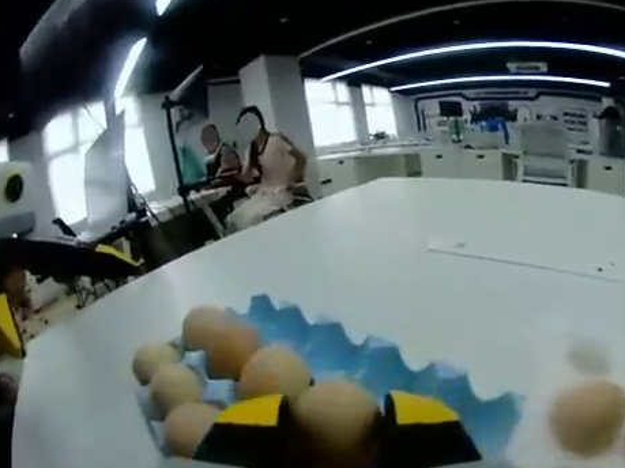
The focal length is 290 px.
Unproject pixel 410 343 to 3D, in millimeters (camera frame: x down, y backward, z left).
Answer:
(87, -206, -78)

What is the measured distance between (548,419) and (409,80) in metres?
6.919

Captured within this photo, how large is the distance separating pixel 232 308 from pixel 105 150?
0.568m

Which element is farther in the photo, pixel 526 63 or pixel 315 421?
pixel 526 63

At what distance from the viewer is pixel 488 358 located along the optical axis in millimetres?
165

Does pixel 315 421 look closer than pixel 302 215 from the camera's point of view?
Yes

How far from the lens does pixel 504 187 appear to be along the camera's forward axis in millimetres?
668

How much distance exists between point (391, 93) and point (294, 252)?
6576 millimetres

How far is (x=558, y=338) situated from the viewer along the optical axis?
154 mm

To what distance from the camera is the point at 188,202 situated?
6.200 ft

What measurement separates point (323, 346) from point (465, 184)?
0.752 metres

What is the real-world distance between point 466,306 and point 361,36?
184.43 inches

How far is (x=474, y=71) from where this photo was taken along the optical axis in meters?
4.698

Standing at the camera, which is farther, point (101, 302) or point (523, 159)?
point (523, 159)

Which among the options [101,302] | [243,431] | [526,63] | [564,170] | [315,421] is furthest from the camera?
[526,63]

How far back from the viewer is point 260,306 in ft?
0.858

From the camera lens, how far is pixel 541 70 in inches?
143.58

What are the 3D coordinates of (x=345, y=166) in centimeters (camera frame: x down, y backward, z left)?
(-76.0, -313.3, -35.6)

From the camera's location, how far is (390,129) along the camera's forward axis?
18.999 feet

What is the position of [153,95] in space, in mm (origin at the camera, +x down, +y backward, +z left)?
(-2254, -3670, 2564)

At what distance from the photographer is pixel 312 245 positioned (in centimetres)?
47.6

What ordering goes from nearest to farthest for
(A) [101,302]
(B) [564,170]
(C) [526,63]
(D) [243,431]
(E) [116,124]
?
(D) [243,431] → (A) [101,302] → (E) [116,124] → (B) [564,170] → (C) [526,63]

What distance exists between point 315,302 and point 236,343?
0.460 ft
